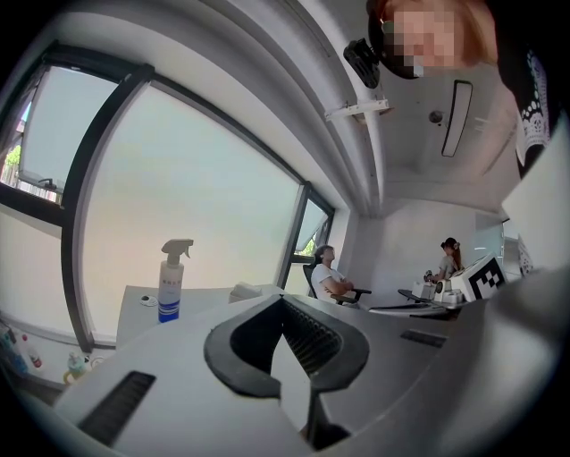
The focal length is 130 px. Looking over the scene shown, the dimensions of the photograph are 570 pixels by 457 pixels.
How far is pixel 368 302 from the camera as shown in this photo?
2.179 meters

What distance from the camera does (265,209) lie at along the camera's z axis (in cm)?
118.7

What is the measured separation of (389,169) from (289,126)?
2951 mm

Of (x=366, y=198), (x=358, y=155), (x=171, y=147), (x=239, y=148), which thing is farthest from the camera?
(x=366, y=198)

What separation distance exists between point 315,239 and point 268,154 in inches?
59.04

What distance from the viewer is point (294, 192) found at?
145.5cm

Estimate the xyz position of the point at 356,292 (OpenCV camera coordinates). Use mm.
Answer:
(832, 742, 1371)

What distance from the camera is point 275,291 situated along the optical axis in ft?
2.485

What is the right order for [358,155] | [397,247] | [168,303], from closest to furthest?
1. [168,303]
2. [358,155]
3. [397,247]

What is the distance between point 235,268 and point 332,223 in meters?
1.610

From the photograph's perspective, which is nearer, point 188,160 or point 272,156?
point 188,160

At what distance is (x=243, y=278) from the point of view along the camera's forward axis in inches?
43.38

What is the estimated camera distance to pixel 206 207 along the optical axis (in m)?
0.807

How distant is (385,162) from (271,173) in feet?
3.749

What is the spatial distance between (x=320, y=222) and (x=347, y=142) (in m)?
1.302

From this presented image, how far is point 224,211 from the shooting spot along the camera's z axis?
2.973 feet

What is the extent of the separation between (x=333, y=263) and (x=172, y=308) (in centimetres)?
197.6

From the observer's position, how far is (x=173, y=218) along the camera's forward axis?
0.660 m

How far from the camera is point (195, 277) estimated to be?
792mm

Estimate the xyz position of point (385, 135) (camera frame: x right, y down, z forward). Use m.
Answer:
(1.727, -1.595, 1.740)

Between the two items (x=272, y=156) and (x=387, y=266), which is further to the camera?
(x=387, y=266)

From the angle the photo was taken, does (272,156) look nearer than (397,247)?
Yes

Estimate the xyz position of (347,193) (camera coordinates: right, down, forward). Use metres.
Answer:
(0.898, -0.498, 1.799)
